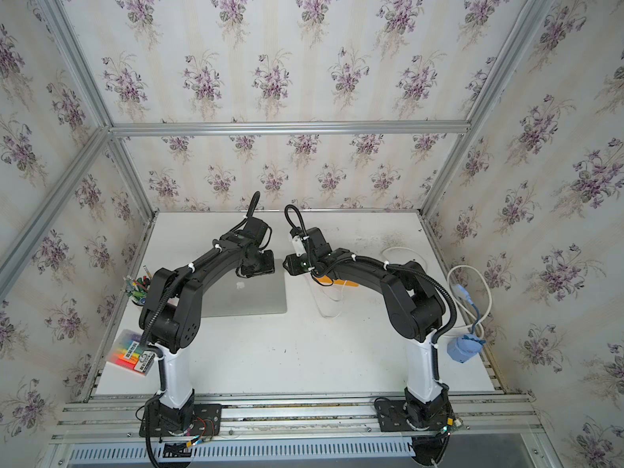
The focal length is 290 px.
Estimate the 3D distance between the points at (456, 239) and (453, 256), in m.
0.064
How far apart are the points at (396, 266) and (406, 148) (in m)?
0.651
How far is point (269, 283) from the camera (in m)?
0.989
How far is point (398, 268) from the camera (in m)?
0.581
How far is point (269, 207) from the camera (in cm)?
122.7
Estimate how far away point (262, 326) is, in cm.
91.9
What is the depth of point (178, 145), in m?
1.031
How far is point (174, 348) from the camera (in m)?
0.522
